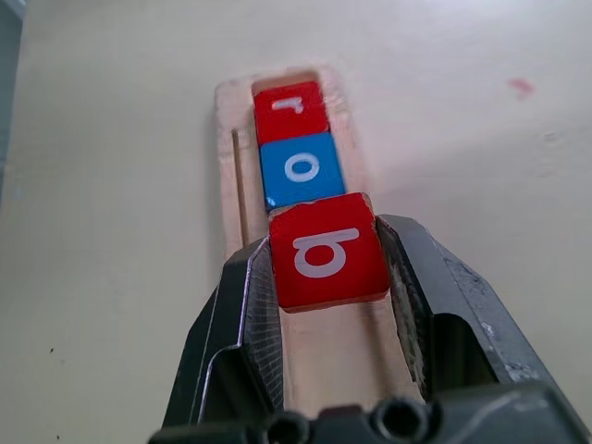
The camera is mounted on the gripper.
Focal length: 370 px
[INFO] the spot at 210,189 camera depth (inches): 6
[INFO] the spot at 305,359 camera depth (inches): 5
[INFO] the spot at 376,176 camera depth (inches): 6
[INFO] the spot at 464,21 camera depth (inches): 8
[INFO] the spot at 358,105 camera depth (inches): 7
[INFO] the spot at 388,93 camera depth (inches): 7
